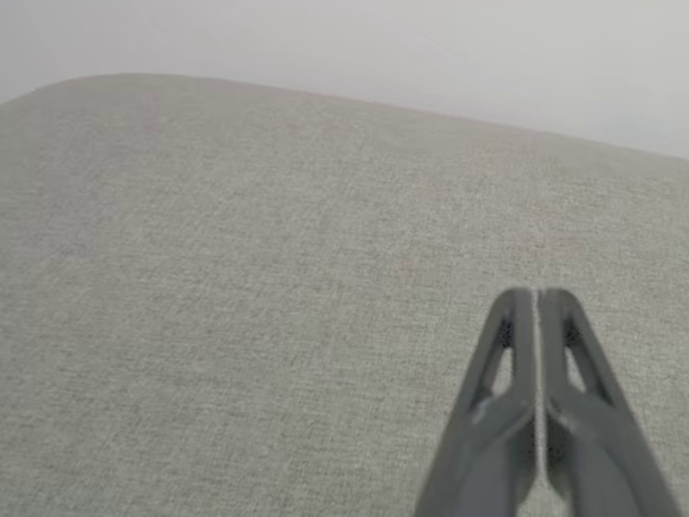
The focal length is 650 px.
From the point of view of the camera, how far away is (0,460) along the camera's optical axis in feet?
0.812

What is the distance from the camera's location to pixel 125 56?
0.707 meters

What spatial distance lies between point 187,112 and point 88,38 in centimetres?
29.4

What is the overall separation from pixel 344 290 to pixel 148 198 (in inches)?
5.11

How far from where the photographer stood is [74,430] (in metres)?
0.255

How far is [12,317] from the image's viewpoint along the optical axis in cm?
30.5

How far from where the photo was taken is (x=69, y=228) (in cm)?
35.7

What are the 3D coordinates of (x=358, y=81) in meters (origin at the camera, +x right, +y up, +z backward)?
(0.014, 0.178, -0.662)

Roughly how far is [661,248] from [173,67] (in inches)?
21.13

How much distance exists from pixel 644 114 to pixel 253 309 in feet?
1.583

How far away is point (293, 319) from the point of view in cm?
29.1

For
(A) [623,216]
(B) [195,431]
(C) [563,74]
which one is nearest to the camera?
(B) [195,431]

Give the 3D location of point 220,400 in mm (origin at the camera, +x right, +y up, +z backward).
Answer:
(-42, -50, -260)

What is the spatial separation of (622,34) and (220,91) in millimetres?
360

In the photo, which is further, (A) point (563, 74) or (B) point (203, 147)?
(A) point (563, 74)

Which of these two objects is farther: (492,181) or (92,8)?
(92,8)

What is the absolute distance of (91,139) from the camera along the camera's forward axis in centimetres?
44.1

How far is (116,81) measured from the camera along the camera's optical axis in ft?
1.783

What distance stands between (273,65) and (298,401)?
0.487m

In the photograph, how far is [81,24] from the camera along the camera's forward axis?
2.299 feet

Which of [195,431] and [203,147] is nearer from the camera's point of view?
[195,431]

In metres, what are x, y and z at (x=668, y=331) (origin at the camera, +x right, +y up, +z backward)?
(0.143, -0.034, -0.272)

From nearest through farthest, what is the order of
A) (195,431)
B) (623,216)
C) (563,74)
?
1. (195,431)
2. (623,216)
3. (563,74)
